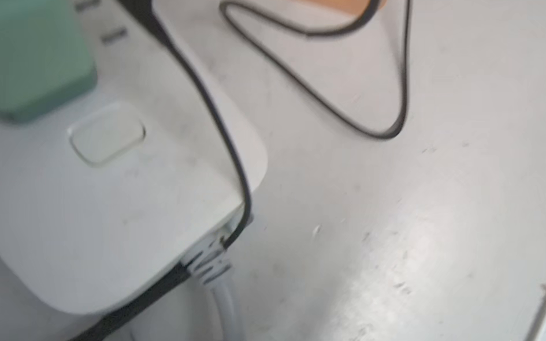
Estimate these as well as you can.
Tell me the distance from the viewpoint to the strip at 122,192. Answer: 12.6 centimeters
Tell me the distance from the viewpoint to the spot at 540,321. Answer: 19.3 centimeters
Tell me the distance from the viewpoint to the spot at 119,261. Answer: 12.3 centimeters
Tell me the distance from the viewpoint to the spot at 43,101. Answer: 11.6 centimeters
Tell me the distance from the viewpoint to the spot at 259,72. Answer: 18.0 centimeters
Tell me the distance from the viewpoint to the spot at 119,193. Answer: 12.6 centimeters
